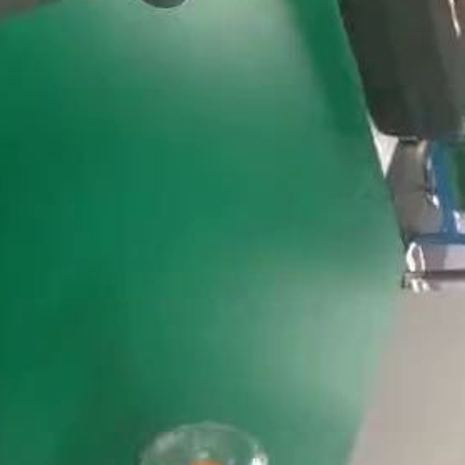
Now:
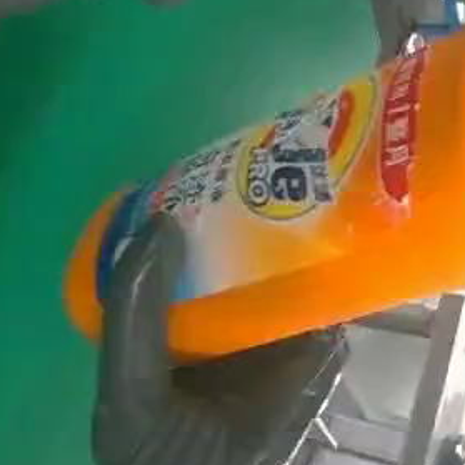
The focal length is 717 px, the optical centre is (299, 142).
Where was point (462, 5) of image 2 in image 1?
[458, 215]
